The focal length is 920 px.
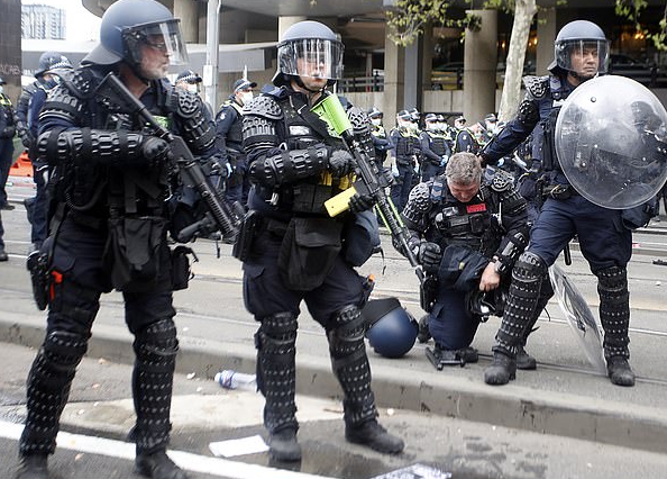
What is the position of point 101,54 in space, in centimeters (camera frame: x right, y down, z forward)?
(-95, -75, 378)

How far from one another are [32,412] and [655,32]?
29544 millimetres

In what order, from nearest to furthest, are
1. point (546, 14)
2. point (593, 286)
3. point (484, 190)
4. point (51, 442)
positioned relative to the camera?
1. point (51, 442)
2. point (484, 190)
3. point (593, 286)
4. point (546, 14)

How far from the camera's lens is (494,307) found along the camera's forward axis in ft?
17.7

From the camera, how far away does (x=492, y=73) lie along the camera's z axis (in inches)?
1149

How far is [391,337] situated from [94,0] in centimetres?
3890

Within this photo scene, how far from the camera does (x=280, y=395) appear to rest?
4.18 meters

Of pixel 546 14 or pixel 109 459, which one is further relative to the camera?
pixel 546 14

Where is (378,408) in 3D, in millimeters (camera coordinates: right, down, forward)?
(247, 919, 5015)

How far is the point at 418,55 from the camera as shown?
29.5 m

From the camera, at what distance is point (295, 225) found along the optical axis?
4.07 meters

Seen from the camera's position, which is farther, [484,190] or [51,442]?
[484,190]

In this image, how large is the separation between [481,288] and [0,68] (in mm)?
16295

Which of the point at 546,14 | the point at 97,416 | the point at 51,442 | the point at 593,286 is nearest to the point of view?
the point at 51,442

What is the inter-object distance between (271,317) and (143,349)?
24.0 inches

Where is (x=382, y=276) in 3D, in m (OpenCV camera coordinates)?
(0.47, 0.35, 8.92)

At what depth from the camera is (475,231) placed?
554 cm

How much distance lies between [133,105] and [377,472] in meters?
1.87

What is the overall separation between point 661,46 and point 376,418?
16179 mm

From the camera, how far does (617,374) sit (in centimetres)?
507

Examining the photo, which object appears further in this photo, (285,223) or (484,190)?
(484,190)

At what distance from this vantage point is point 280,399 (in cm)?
418

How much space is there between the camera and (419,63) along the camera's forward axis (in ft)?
97.3
